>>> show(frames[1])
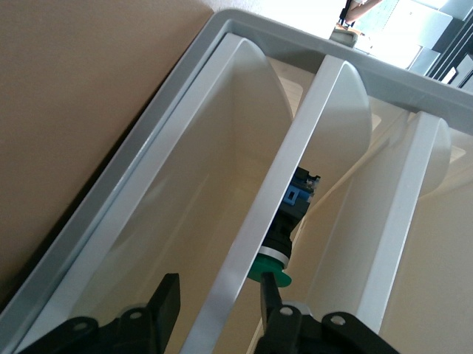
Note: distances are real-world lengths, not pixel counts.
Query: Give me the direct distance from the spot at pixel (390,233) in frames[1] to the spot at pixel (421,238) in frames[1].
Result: 11 cm.
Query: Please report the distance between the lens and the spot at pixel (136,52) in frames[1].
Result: 14 cm.
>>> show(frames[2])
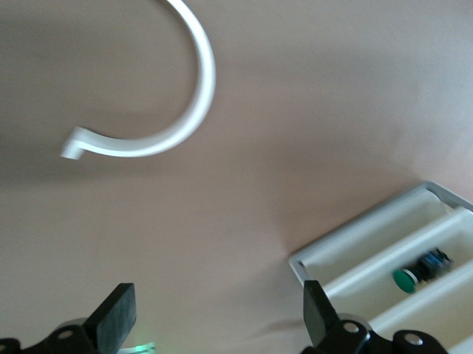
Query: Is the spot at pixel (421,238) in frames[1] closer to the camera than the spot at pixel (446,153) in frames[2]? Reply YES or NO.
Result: YES.
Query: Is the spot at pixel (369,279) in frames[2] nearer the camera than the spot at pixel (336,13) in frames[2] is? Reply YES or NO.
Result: NO.
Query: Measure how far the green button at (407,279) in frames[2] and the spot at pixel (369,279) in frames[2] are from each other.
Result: 6 cm.
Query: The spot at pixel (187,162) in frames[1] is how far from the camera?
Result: 19 cm.
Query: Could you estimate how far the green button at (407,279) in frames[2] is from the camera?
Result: 43 cm.
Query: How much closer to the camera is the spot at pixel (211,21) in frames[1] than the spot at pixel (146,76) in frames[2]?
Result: 9 cm.
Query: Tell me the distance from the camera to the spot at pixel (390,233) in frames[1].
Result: 14 cm.
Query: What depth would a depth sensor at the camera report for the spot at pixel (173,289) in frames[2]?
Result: 45 cm.
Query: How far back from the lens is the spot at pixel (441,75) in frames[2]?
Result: 38 cm.
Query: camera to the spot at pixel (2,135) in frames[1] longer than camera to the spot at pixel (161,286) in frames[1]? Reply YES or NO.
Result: NO.
